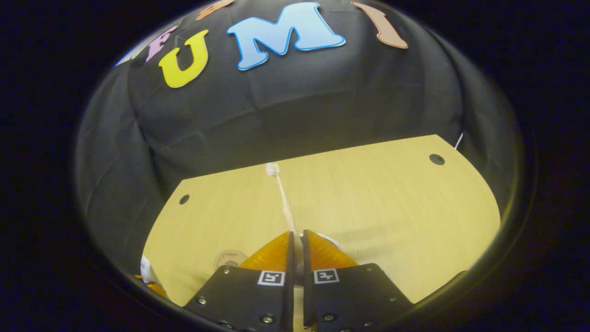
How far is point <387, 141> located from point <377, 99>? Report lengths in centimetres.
Around 17.6 centimetres.
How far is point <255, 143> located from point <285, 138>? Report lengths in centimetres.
Around 11.4 centimetres.
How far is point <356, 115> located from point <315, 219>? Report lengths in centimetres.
Around 38.2 centimetres.
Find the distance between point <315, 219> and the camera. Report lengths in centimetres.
Around 28.8 centimetres.
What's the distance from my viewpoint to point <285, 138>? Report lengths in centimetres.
Around 49.7 centimetres.
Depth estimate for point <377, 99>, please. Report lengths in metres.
Around 0.385 metres.
